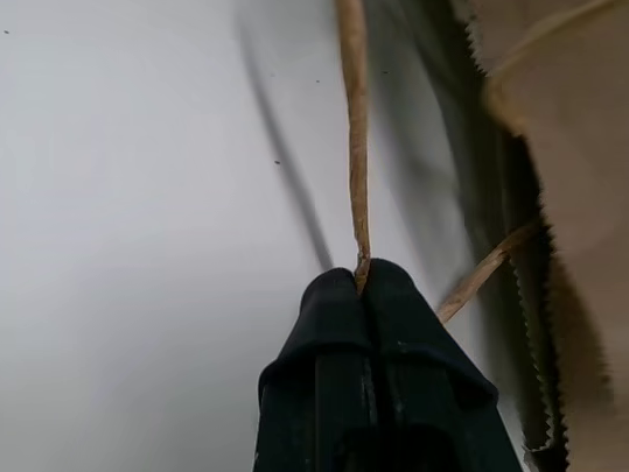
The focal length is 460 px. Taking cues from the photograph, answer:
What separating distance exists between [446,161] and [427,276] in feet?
0.141

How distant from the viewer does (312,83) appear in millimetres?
142

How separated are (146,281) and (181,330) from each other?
1.4cm

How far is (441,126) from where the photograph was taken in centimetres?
15.6

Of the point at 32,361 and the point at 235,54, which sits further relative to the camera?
the point at 235,54

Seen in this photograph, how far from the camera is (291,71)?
0.463 ft

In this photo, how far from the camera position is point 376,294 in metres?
0.077

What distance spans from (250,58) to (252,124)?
2.3 cm

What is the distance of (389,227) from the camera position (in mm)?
133

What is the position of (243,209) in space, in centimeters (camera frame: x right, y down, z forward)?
(-1.8, -0.7, 11.9)

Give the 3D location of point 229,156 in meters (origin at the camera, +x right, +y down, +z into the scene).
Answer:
(-0.023, -0.021, 0.123)

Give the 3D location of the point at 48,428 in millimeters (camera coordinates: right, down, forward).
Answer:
(-53, 38, 89)

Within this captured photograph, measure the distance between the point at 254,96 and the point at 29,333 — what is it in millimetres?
84

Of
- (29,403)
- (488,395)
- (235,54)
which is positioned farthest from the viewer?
(235,54)

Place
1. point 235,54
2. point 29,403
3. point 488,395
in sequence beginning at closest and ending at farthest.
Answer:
point 488,395 < point 29,403 < point 235,54

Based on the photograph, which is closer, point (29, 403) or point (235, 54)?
point (29, 403)

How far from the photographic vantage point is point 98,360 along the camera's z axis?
9.5cm

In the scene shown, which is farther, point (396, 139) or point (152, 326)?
point (396, 139)

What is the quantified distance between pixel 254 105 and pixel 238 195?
0.030 metres

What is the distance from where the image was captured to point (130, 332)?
0.099 metres

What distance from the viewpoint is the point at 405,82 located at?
0.516 ft

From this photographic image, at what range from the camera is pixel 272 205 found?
0.400 feet

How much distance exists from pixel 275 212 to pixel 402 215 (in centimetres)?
3.9
